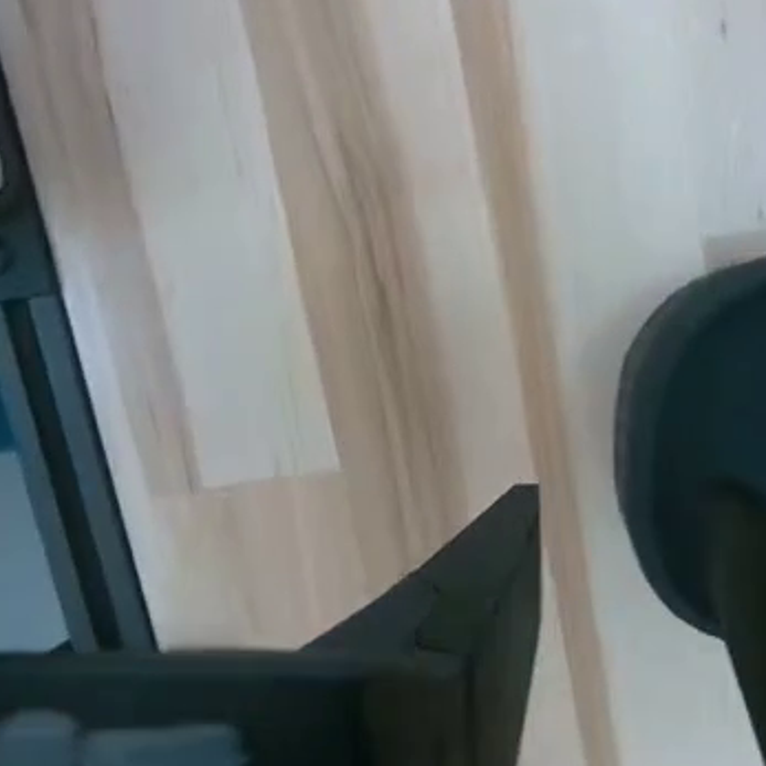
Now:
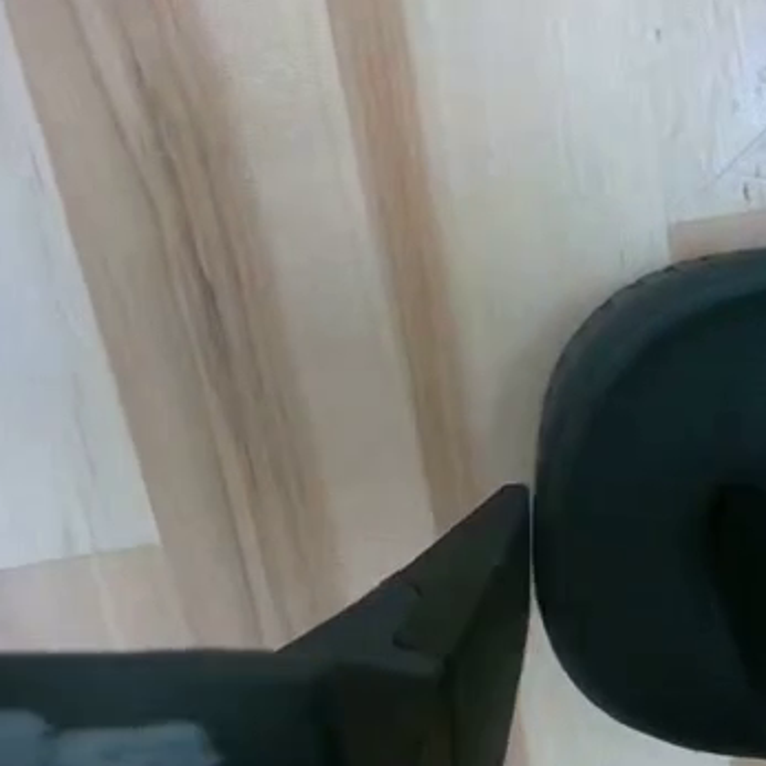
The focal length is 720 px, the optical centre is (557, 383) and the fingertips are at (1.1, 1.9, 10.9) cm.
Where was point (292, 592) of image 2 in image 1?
[428, 502]
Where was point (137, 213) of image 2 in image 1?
[337, 237]
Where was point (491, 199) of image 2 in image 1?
[583, 222]
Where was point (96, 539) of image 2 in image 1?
[296, 465]
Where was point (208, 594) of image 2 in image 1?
[371, 504]
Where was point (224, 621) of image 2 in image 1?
[381, 524]
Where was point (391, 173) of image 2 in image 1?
[509, 208]
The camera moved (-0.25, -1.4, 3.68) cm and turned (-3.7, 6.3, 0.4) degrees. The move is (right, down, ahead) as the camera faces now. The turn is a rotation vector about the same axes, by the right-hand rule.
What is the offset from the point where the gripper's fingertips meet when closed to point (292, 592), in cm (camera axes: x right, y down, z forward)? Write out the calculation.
Match in image 1: (428, 502)
Lens distortion: small
With the camera's turn undone = (428, 502) rotated by (3.7, -6.3, -0.4) degrees = (346, 458)
Disparity in y = 458 - 592 = -134 px
Pixels from centre = 458 - 383 = 75 px
Depth = (focal length × move down - pixels from centre × move ahead) / disparity = (720 × (-1.4) - 75 × 3.68) / (-134) = (-1008 - 276) / (-134) = -1284 / (-134) = 9.6 cm
Right of the camera = (x - centre x) × depth / focal length = (292 - 557) × 9.6 / 720 = -3.5 cm
Down from the camera = (y - centre y) × depth / focal length = (592 - 383) × 9.6 / 720 = 2.8 cm
From the fingertips = (right, down, depth) - fingertips = (-3.5, 2.8, 9.6) - (1.1, 1.9, 10.9) = (-4.6, 0.9, -1.3) cm
Would the fingertips close on that exact spot? maybe
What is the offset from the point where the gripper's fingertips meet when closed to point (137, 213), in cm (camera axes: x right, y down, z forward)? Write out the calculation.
Match in image 1: (337, 237)
Lens distortion: small
With the camera's turn undone = (337, 237) rotated by (3.7, -6.3, -0.4) degrees = (241, 183)
Disparity in x = 241 - 137 = 104 px
Pixels from centre = 241 - 557 = -316 px
Depth = (focal length × move right - pixels from centre × move ahead) / disparity = (720 × (-0.25) - (-316) × 3.68) / 104 = (-180 - (-1162.88)) / 104 = 982.88 / 104 = 9.5 cm
Right of the camera = (x - centre x) × depth / focal length = (137 - 557) × 9.5 / 720 = -5.5 cm
Down from the camera = (y - centre y) × depth / focal length = (213 - 383) × 9.5 / 720 = -2.2 cm
From the fingertips = (right, down, depth) - fingertips = (-5.5, -2.2, 9.5) - (1.1, 1.9, 10.9) = (-6.6, -4.1, -1.4) cm
Would the fingertips close on that exact spot? no
